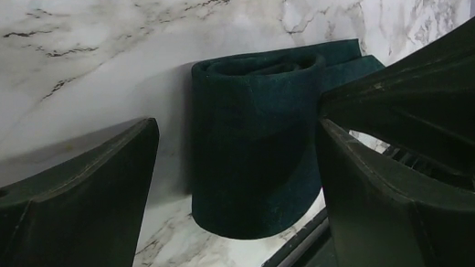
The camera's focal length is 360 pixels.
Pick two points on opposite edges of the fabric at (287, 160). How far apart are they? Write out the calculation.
Physical size: about 9.6 cm
Edges: (287, 49), (287, 228)
Size in pixels = 228 - 49 = 179 px
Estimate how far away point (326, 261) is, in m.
0.31
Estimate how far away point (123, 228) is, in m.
0.11
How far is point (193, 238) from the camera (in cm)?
18.2
